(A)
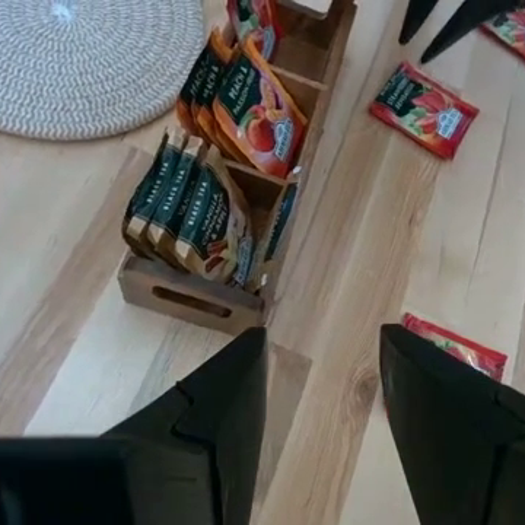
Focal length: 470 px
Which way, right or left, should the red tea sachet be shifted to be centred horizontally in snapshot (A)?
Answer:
left
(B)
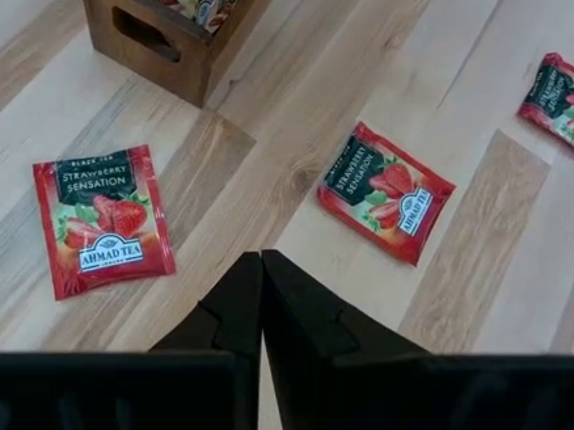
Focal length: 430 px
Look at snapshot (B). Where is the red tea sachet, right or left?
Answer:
left
